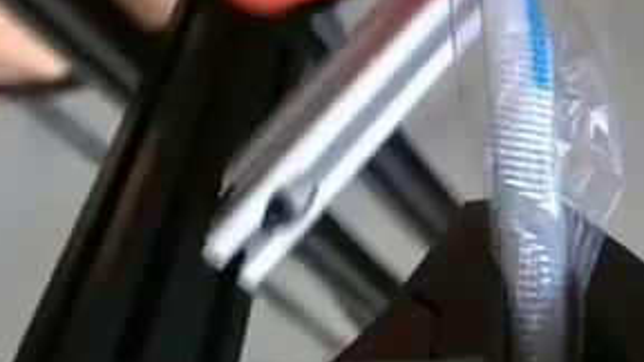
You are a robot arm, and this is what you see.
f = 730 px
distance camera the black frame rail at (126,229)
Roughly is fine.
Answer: Approximately 17cm
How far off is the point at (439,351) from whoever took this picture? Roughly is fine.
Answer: Approximately 6cm
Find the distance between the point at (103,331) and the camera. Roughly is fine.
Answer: Approximately 15cm
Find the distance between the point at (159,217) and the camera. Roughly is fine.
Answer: Approximately 17cm
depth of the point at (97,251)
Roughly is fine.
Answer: Approximately 17cm
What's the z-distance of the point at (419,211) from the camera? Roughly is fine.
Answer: Approximately 30cm
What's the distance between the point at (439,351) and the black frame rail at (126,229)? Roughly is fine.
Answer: Approximately 12cm
